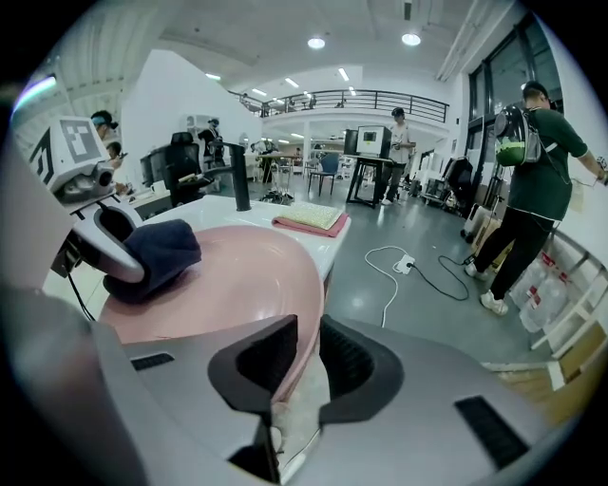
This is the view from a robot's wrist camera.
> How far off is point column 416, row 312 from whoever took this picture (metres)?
Approximately 0.628 metres
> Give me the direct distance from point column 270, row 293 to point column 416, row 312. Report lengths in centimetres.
Approximately 84.3 centimetres
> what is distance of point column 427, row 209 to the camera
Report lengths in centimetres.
Approximately 256.1 centimetres
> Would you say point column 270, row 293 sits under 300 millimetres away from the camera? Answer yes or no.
Yes
